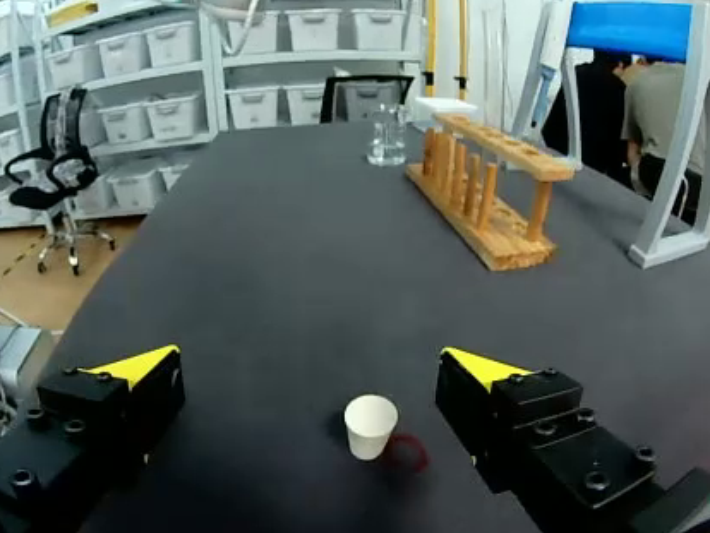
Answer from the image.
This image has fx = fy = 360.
Is the spot at pixel (276, 491) nearer to the camera than the spot at pixel (340, 185), or the other way round?
A) the spot at pixel (340, 185)
B) the spot at pixel (276, 491)
B)
Of the spot at pixel (618, 305) and the spot at pixel (100, 160), which has the smaller depth?
A) the spot at pixel (618, 305)
B) the spot at pixel (100, 160)
A)
How far apart are the spot at pixel (422, 45) and the spot at pixel (276, 491) in real space, point to point?
A) 117.7 centimeters
B) 209.5 centimeters
C) 37.1 centimeters
D) 66.1 centimeters
B)
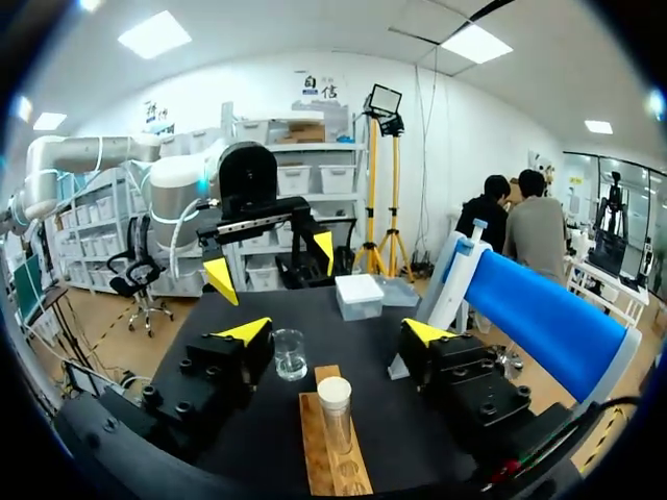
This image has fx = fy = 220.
Is the spot at pixel (456, 170) nearer to the camera than the spot at pixel (343, 394), or the other way round?
A) the spot at pixel (456, 170)
B) the spot at pixel (343, 394)
B)
Of the spot at pixel (264, 239) and the spot at pixel (518, 280), which has the smaller depth?
A) the spot at pixel (518, 280)
B) the spot at pixel (264, 239)
A)
How far apart are the spot at pixel (343, 394) and the spot at pixel (456, 170) in real space, point to point?
A) 613.7 centimeters
B) 297.3 centimeters
C) 144.0 centimeters
B)
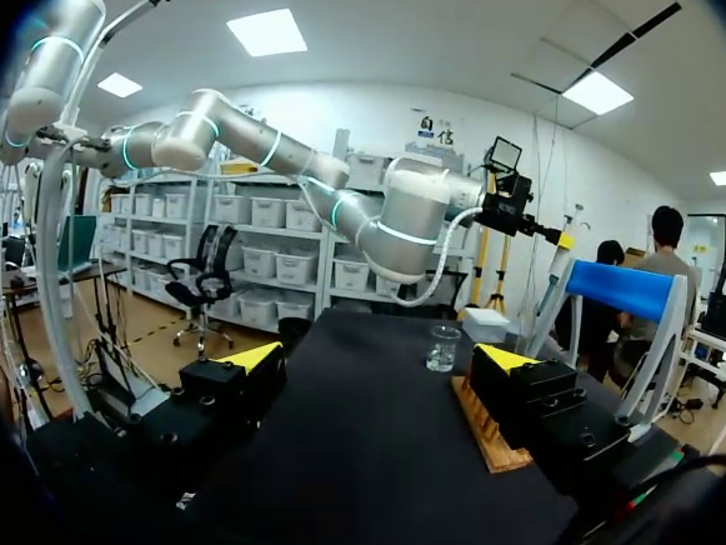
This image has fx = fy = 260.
Is the spot at pixel (323, 384) nearer to the camera than the spot at pixel (509, 304), or the other way round?
A) the spot at pixel (509, 304)
B) the spot at pixel (323, 384)
B)
Of the spot at pixel (379, 139) and the spot at pixel (300, 216), which has the smaller depth?
A) the spot at pixel (300, 216)
B) the spot at pixel (379, 139)
A)
How far apart are the spot at pixel (485, 285) and the spot at pixel (300, 216) in real space, point to point?
A) 184.5 centimeters
B) 124.0 centimeters
A)
